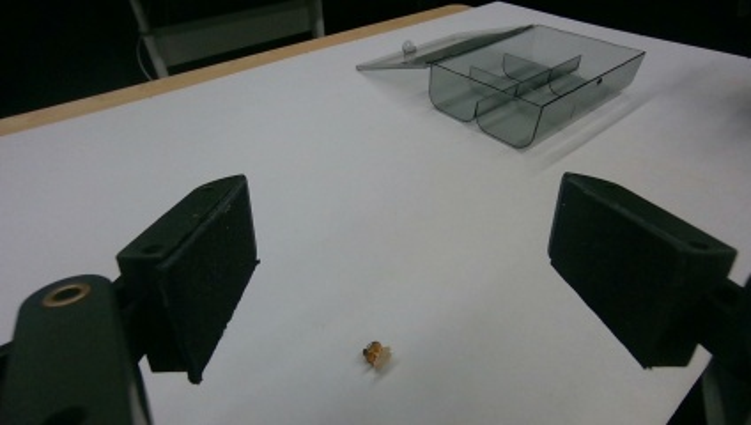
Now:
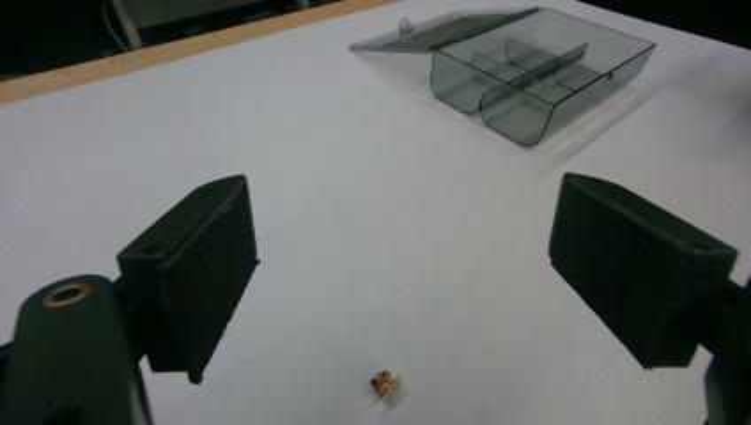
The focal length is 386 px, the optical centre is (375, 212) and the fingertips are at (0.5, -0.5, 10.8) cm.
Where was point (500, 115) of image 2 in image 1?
[496, 122]
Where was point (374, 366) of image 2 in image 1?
[366, 339]
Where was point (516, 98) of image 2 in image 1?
[511, 106]
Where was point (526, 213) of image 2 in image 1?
[519, 207]
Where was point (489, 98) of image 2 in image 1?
[484, 105]
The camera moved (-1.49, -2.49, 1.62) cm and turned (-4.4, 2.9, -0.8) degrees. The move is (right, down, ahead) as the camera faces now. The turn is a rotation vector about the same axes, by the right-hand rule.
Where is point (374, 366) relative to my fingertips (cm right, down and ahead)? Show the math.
Same point in image 1: (366, 339)
Lens distortion: small
Without the rotation = (366, 339) rotated by (4.4, -2.9, 0.8) degrees = (345, 307)
Disparity in y = 307 - 366 = -59 px
Pixels from centre = 307 - 212 = 95 px
Depth = (focal length · move down - pixels from centre · move ahead) / disparity = (386 · (-2.49) - 95 · 1.62) / (-59) = (-961.14 - 153.9) / (-59) = -1115.04 / (-59) = 18.9 cm
Right of the camera = (x - centre x) · depth / focal length = (374 - 375) · 18.9 / 386 = 0.0 cm
Down from the camera = (y - centre y) · depth / focal length = (366 - 212) · 18.9 / 386 = 7.5 cm
From the fingertips = (right, down, depth) - fingertips = (0.0, 7.5, 18.9) - (0.5, -0.5, 10.8) = (-0.5, 8.0, 8.1) cm
Between the fingers? no
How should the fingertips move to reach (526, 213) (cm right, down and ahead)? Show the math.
Same point in image 1: (519, 207)
Lens distortion: small
Without the rotation = (519, 207) rotated by (4.4, -2.9, 0.8) degrees = (498, 179)
Disparity in y = 179 - 213 = -34 px
Pixels from centre = 179 - 212 = -33 px
Depth = (focal length · move down - pixels from centre · move ahead) / disparity = (386 · (-2.49) - (-33) · 1.62) / (-34) = (-961.14 - (-53.46)) / (-34) = -907.68 / (-34) = 26.7 cm
Right of the camera = (x - centre x) · depth / focal length = (526 - 375) · 26.7 / 386 = 10.4 cm
Down from the camera = (y - centre y) · depth / focal length = (213 - 212) · 26.7 / 386 = 0.1 cm
From the fingertips = (right, down, depth) - fingertips = (10.4, 0.1, 26.7) - (0.5, -0.5, 10.8) = (9.9, 0.6, 15.9) cm
Between the fingers? no
